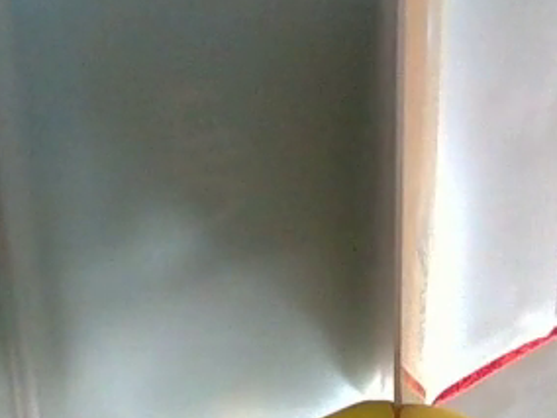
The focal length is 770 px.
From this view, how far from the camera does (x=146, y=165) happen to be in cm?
11.4

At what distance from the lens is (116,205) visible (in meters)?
0.113

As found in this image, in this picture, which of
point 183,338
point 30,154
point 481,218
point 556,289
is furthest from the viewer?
point 556,289

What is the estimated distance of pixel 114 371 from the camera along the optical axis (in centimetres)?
12.1

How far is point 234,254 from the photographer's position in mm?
126

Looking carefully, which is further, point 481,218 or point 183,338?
point 481,218

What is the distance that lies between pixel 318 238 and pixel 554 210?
0.062 meters

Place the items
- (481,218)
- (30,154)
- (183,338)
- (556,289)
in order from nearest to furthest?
(30,154) → (183,338) → (481,218) → (556,289)

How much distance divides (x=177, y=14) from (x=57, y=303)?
43 millimetres

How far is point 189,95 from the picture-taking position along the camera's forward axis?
11.4 cm

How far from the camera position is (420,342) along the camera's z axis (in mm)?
150

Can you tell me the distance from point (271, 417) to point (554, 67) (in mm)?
88

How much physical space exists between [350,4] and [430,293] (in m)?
0.059

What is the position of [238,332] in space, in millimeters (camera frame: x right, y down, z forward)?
(-6, 20, 131)

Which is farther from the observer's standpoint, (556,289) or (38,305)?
(556,289)

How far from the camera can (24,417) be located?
4.57 inches

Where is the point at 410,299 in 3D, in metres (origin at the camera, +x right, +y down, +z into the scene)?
(0.025, 0.017, 0.145)

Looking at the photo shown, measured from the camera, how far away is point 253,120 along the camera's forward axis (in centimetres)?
12.1

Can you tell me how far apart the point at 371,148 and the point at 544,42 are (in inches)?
1.77

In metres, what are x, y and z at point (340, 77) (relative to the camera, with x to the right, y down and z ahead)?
(0.010, -0.022, 0.128)

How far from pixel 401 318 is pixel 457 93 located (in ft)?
0.145

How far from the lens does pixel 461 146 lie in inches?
5.69

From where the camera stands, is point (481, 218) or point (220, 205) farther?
point (481, 218)
